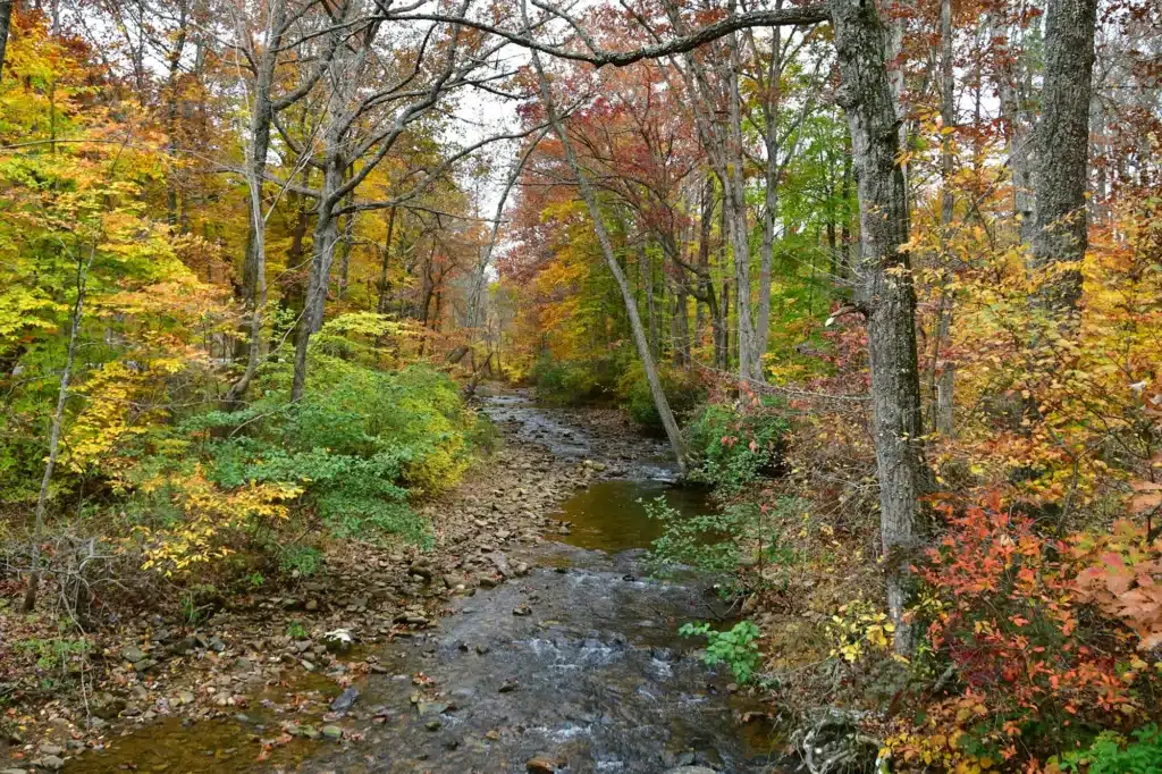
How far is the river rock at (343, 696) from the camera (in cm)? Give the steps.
Endpoints: (333, 709), (355, 688)
True span ~ 28.5 cm
Apparent span = sqrt((355 - 333)**2 + (709 - 688)**2) = 30 px
Focal length ~ 630 px
Depth = focal length * true span / apparent span = 630 * 28.5 / 30 = 598.5 cm
